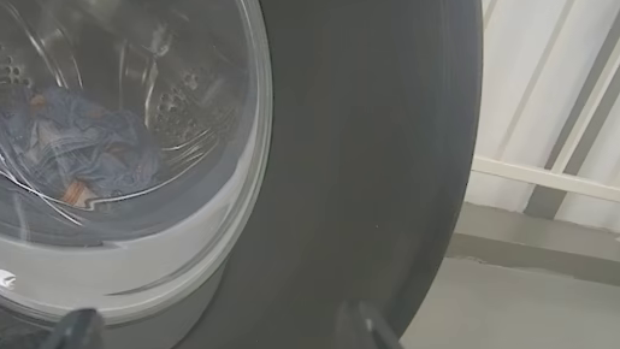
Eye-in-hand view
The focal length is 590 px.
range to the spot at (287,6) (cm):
26.5
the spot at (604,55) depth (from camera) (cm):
157.3
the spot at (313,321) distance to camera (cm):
28.7
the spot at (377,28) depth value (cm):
24.6
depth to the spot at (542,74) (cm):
149.8
